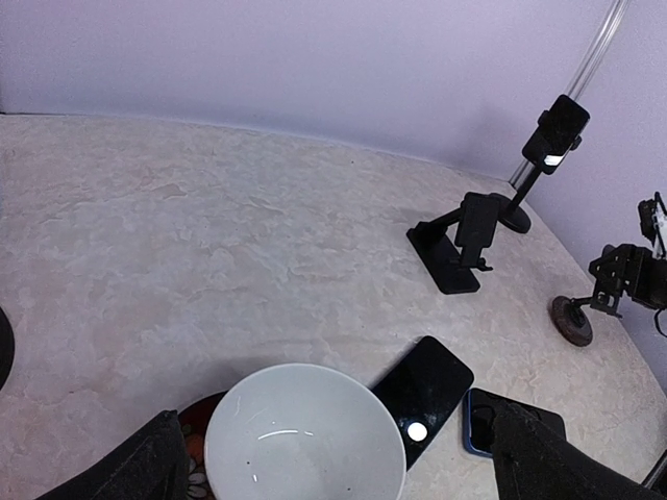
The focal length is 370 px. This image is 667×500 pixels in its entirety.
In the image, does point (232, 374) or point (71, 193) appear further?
point (71, 193)

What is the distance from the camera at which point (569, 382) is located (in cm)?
39.7

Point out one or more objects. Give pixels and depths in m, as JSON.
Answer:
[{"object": "black folding phone stand", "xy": [459, 245], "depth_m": 0.429}, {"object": "white bowl", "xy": [302, 438], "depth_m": 0.230}, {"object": "round-based phone stand", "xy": [570, 319], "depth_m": 0.477}]

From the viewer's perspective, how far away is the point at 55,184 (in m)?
0.34

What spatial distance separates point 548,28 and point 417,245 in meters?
0.60

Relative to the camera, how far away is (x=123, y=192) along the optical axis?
0.38 metres

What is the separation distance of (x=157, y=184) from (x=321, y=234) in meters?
0.21

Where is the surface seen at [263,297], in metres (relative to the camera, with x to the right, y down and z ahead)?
(-0.068, 0.044, 0.345)

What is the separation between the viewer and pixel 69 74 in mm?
433

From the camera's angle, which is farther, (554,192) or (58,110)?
(554,192)

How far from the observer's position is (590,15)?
58.6 cm

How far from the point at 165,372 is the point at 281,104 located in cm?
49.2

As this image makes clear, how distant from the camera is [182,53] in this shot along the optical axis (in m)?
0.48

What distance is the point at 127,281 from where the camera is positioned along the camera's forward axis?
29.9cm

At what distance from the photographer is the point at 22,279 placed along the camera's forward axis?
0.25 meters

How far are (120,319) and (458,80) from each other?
69.8cm

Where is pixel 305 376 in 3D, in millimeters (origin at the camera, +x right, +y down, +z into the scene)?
(-18, 79, 223)

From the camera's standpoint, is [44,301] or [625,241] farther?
[625,241]
